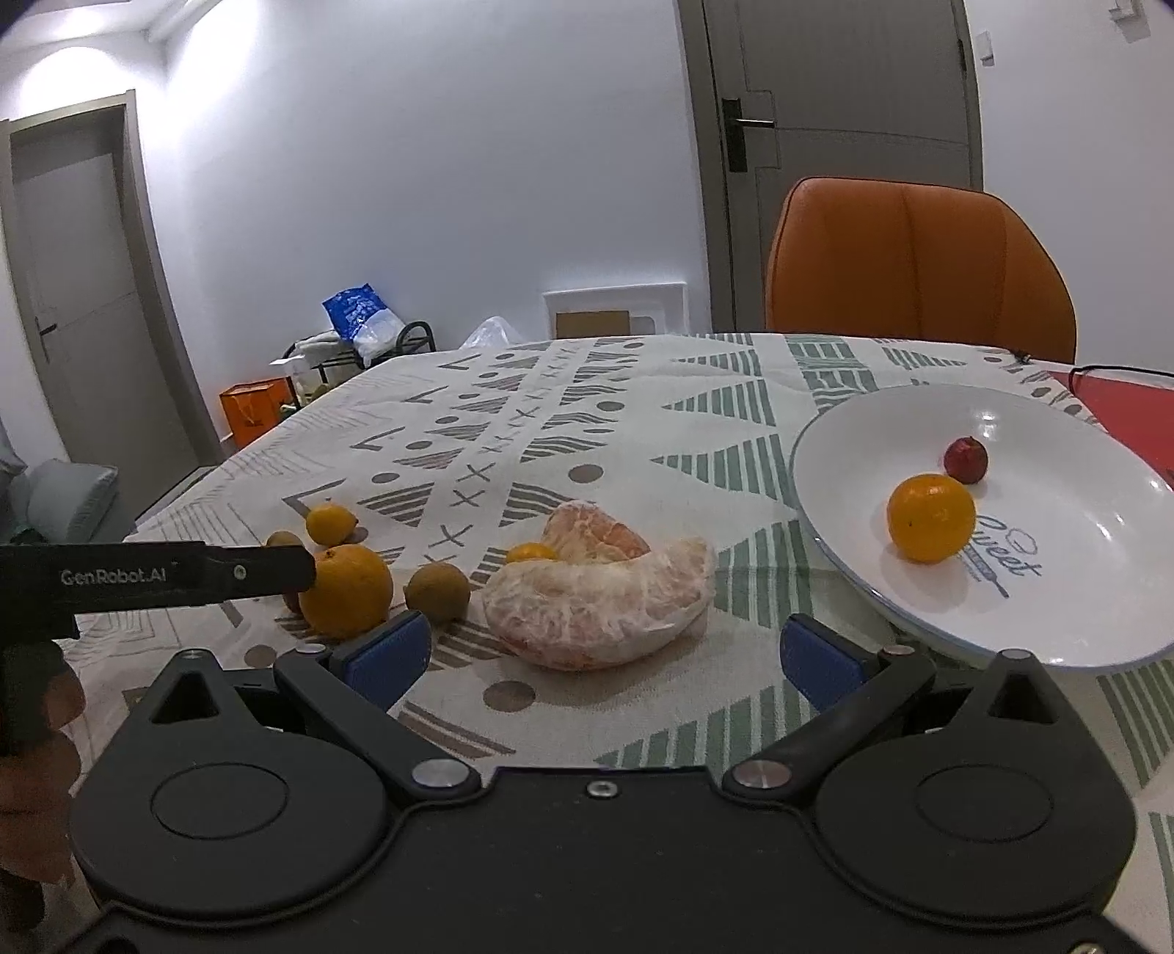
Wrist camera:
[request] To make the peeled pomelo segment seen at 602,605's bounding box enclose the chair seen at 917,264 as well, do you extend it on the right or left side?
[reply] right
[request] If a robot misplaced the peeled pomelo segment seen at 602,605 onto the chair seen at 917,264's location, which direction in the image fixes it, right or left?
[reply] left
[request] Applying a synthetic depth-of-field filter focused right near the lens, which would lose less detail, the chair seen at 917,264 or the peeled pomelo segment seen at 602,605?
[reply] the peeled pomelo segment
